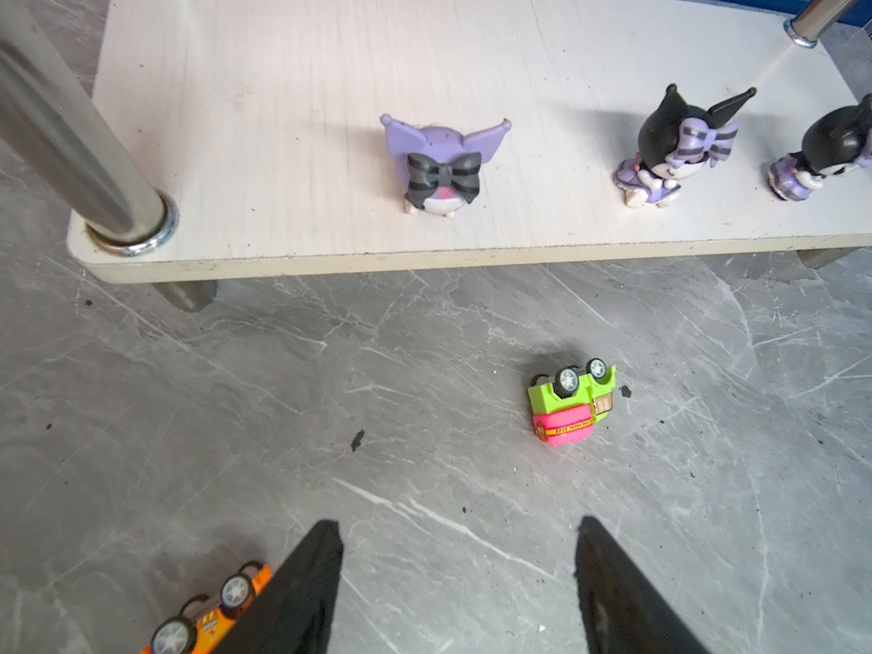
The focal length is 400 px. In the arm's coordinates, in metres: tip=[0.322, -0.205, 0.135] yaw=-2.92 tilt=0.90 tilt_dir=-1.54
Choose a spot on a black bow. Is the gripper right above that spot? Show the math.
Black bow: pixel (430, 175)
Going straight down, the gripper lands at: (396, 521)
Offset right in the picture ≈ -0.005 m, ignoring height (the point only appears right of the landing spot because of the viewpoint)
Offset up in the picture ≈ 0.116 m
Picture right, in the arm's axes = (cos(yaw), sin(yaw)) = (cos(-2.92), sin(-2.92)) = (-0.976, -0.220)
Picture up, in the arm's axes = (-sin(yaw), cos(yaw)) = (0.220, -0.976)
Move = offset right × picture right + offset up × picture up = -0.005 × (-0.976, -0.220) + 0.116 × (0.220, -0.976) = (0.030, -0.112) m
New position = tip + move = (0.322, -0.205) + (0.030, -0.112) = (0.352, -0.317) m
Length of the move = √(0.030² + (-0.112)²) = 0.116 m
Lined up (within 0.02 m)? 0.116 ≥ 0.02, so no
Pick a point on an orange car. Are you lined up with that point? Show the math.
Orange car: pixel (190, 634)
Going straight down, the gripper lands at: (396, 521)
Offset right in the picture ≈ -0.076 m
Offset up in the picture ≈ -0.033 m
Picture right, in the arm's axes = (cos(yaw), sin(yaw)) = (cos(-2.92), sin(-2.92)) = (-0.976, -0.220)
Picture up, in the arm's axes = (-sin(yaw), cos(yaw)) = (0.220, -0.976)
Move = offset right × picture right + offset up × picture up = -0.076 × (-0.976, -0.220) + (-0.033) × (0.220, -0.976) = (0.067, 0.049) m
New position = tip + move = (0.322, -0.205) + (0.067, 0.049) = (0.389, -0.156) m
Length of the move = √(0.067² + 0.049²) = 0.083 m
Lined up (within 0.02 m)? 0.083 ≥ 0.02, so no
